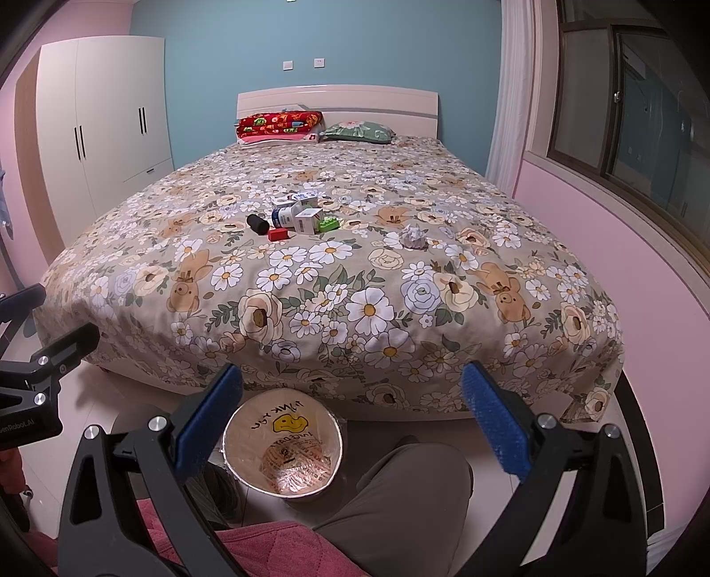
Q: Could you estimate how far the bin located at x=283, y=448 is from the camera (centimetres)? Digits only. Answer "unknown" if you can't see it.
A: 68.2
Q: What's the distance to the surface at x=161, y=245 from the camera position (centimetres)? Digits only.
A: 56.9
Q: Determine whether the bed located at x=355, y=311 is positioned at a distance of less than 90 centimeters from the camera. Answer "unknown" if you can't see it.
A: Yes.
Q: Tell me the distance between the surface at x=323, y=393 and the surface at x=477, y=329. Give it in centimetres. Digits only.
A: 33.7
